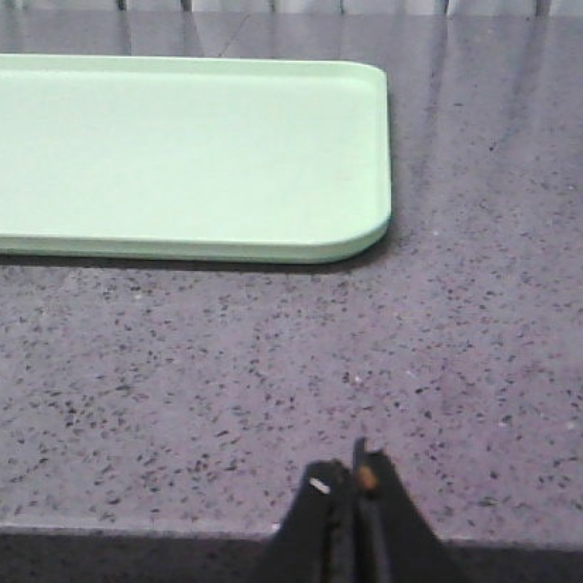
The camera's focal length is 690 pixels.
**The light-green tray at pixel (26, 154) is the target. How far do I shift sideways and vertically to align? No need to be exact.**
left: 17 centimeters, then up: 2 centimeters

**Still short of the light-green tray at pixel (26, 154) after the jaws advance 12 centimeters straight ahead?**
yes

